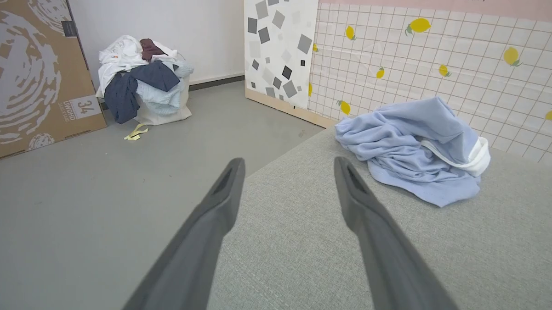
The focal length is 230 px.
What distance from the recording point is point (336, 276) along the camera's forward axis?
219 mm

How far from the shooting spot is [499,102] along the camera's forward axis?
0.730m

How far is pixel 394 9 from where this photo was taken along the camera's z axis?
82.8 cm

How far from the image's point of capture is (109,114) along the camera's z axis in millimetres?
1352

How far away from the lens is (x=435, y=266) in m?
0.218

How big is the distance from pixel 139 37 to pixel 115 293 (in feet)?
4.639

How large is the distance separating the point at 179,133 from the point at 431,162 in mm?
1195

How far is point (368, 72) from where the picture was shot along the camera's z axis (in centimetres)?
98.9

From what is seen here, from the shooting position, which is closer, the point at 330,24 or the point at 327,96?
the point at 330,24

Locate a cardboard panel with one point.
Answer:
(29, 69)

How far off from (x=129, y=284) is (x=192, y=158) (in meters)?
0.559

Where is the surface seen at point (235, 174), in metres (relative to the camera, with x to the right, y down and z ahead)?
(-0.017, 0.008, 0.095)

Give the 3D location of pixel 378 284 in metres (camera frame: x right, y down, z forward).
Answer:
(0.028, 0.036, 0.061)

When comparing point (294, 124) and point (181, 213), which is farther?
point (294, 124)

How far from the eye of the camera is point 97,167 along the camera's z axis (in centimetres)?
98.2

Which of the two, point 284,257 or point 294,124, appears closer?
point 284,257

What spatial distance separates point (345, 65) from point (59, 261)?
4.170 feet

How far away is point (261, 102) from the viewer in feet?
5.158
